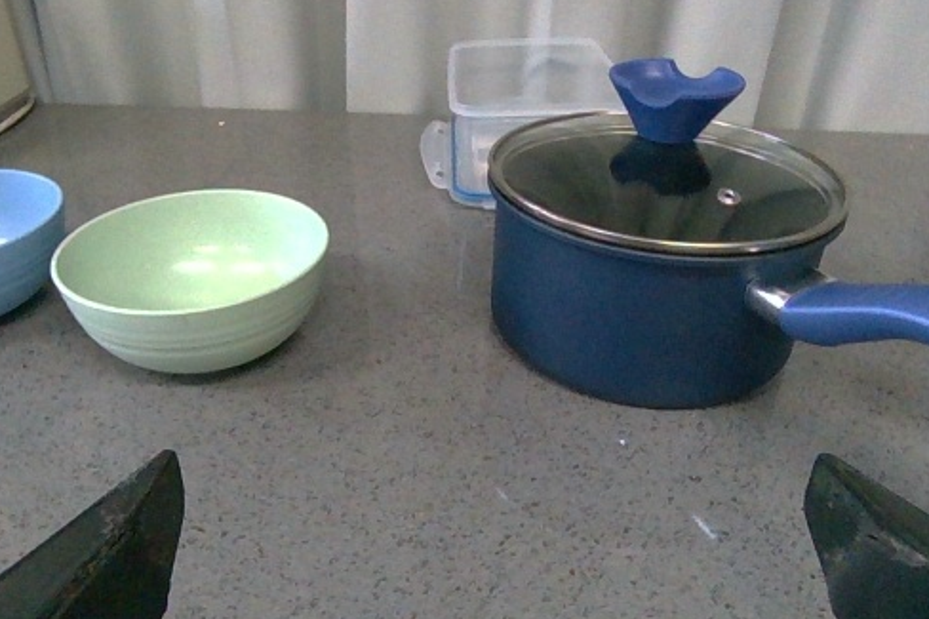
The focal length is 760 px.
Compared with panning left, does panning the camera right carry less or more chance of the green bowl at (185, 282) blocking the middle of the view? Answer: less
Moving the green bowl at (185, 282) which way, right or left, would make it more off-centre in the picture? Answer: left
